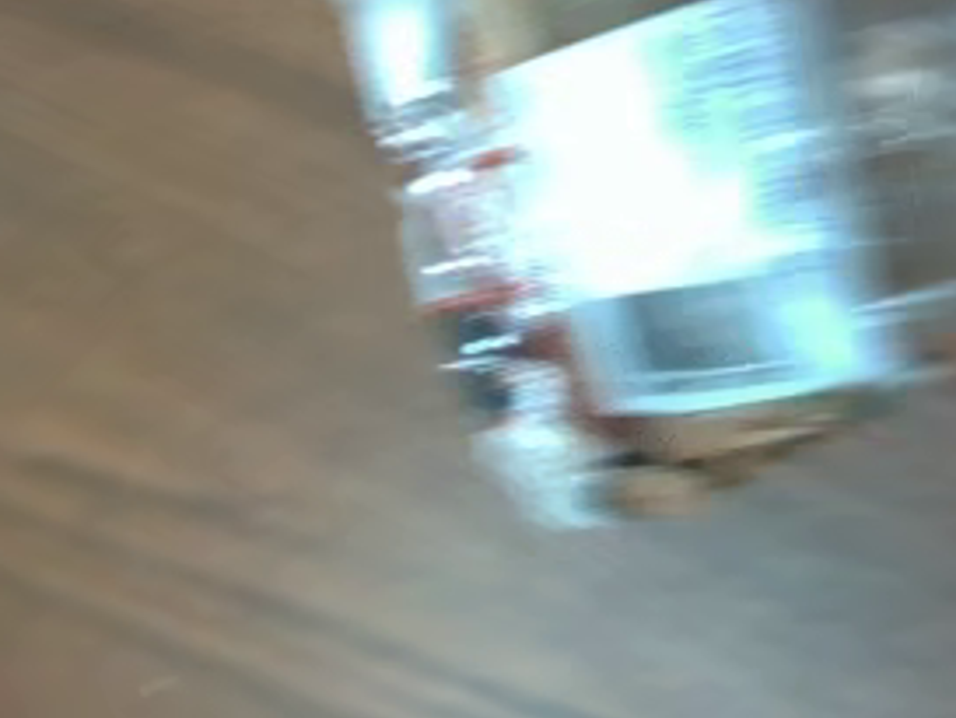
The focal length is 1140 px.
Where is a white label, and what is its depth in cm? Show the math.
Location: (684, 197)
Opposite edges: (645, 23), (731, 406)
Apparent size = √((731 − 645)² + (406 − 23)²) = 393 px
Actual size ≈ 4.8 cm
Distance from the camera = focal length × actual size ÷ apparent size = 1140 × 4.8 ÷ 393 = 13.9 cm
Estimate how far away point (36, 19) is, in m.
0.218
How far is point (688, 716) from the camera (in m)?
0.203
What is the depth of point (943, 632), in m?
0.175
